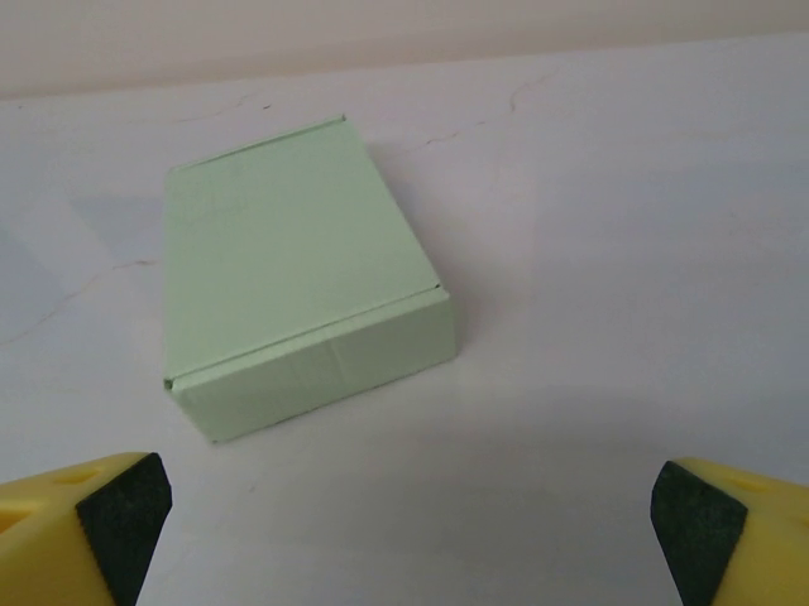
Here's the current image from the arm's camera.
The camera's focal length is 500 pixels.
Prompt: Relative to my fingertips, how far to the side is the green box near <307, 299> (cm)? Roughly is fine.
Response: left by 4

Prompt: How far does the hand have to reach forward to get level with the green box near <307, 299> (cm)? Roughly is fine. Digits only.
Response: 10

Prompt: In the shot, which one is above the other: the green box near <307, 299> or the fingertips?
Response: the green box near <307, 299>

